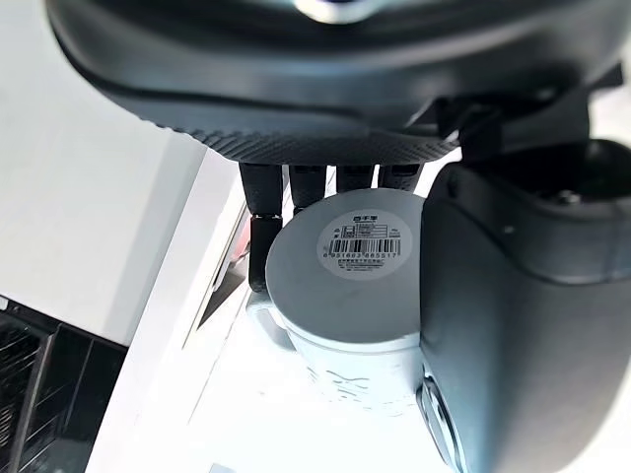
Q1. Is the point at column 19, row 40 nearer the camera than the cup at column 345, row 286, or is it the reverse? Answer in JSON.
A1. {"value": "cup at column 345, row 286"}

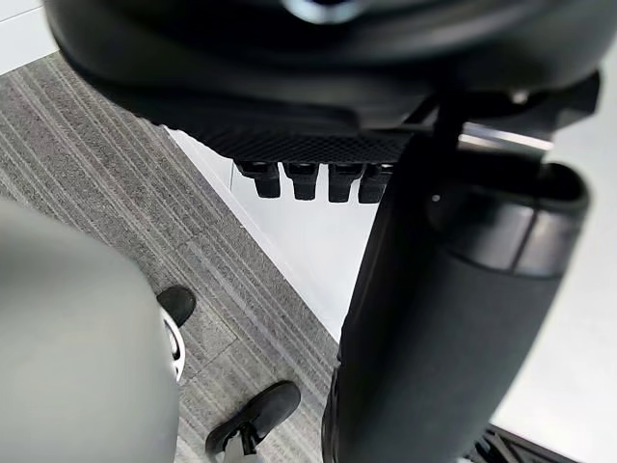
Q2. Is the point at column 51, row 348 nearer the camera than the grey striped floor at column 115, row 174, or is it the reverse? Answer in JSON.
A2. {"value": "point at column 51, row 348"}

